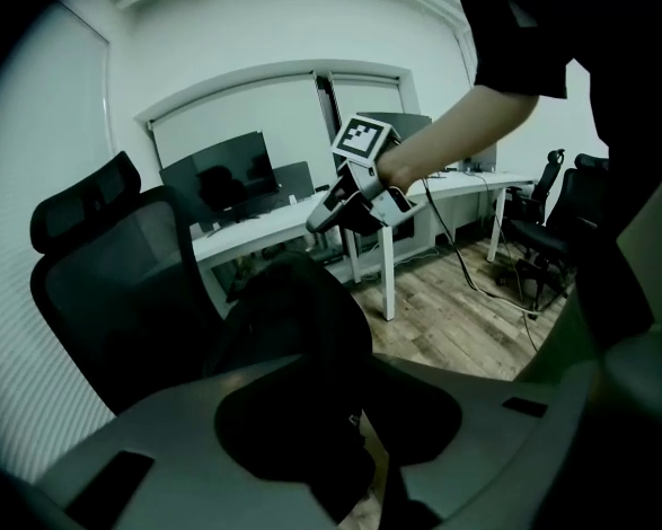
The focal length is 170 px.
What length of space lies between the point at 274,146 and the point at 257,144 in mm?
401

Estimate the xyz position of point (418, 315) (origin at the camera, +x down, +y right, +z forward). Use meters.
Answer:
(0.350, 0.615, 1.084)

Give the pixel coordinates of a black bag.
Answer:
(293, 315)

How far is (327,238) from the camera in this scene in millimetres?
2082

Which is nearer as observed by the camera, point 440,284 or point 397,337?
point 397,337

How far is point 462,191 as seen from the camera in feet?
2.571

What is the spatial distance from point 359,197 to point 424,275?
144.2 cm

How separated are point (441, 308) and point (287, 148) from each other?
1.666 meters

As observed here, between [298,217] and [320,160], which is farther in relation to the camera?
[320,160]

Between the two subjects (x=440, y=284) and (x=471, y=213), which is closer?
(x=440, y=284)

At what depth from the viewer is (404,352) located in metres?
0.885

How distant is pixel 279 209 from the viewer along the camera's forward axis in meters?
1.078

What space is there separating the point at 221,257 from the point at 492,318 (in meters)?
1.560

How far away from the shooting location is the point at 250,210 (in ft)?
3.497

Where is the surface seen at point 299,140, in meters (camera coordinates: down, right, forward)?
(-0.980, -0.252, 1.172)

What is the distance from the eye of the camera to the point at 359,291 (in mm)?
1468

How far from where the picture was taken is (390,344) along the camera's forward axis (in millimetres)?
958

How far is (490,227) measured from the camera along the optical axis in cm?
186.6
